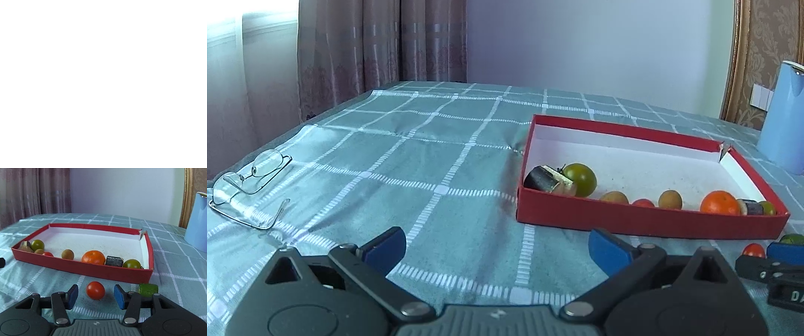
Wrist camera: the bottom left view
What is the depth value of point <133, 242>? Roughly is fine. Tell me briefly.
About 33 cm from the camera.
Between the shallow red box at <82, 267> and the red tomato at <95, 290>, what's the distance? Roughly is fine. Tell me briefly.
Around 5 cm, point to point.
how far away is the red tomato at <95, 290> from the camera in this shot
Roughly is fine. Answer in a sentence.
The red tomato at <95, 290> sits about 15 cm away.
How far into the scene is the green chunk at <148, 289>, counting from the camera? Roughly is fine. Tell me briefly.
Around 15 cm.
